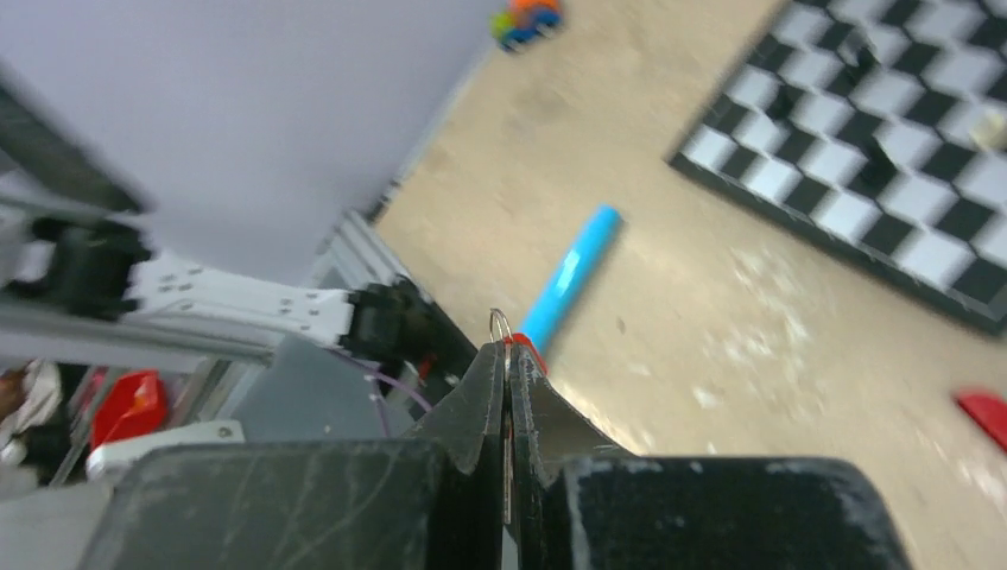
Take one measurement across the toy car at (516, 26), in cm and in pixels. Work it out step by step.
Actual span ≈ 9.4 cm
Edges: (492, 26), (559, 26)
Span in the image = 559 − 492 = 67 px
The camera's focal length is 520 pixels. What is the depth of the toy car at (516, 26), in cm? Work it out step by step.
Distance = focal length × actual span ÷ span in the image = 520 × 9.4 ÷ 67 = 73.0 cm
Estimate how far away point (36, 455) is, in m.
1.321
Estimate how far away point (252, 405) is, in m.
0.885
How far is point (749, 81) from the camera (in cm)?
51.7
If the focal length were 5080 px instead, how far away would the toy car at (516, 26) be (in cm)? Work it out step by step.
Distance = focal length × actual span ÷ span in the image = 5080 × 9.4 ÷ 67 = 712.7 cm
